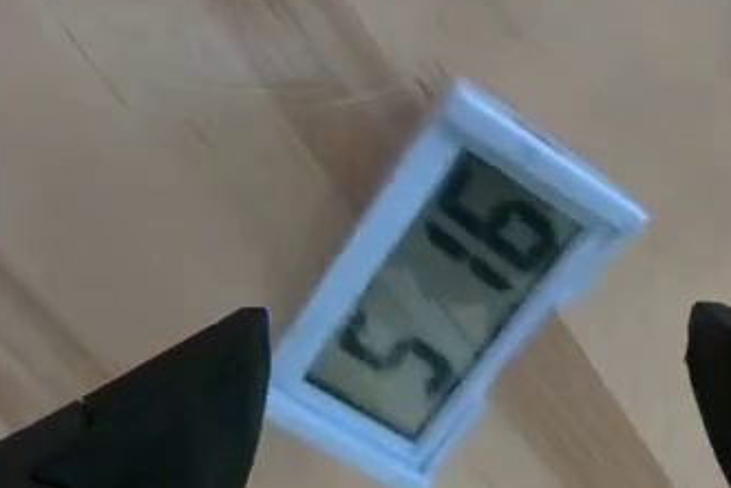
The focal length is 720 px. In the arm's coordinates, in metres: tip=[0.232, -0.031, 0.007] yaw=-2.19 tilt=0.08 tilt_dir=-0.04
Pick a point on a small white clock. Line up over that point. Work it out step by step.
Small white clock: at (449, 290)
Going straight down, the gripper lands at: (493, 314)
Error right in the image ≈ -0.007 m
Error up in the image ≈ 0.003 m
Image right, in the arm's axes = (cos(yaw), sin(yaw)) = (cos(-2.19), sin(-2.19)) = (-0.580, -0.814)
Image up, in the arm's axes = (-sin(yaw), cos(yaw)) = (0.814, -0.580)
Move = error right × image right + error up × image up = -0.007 × (-0.580, -0.814) + 0.003 × (0.814, -0.580) = (0.007, 0.004) m
Target = tip + move = (0.232, -0.031) + (0.007, 0.004) = (0.239, -0.027) m
Distance to move = √(0.007² + 0.004²) = 0.008 m
Lined up to begin with (within 0.02 m)? 0.008 < 0.02, so yes
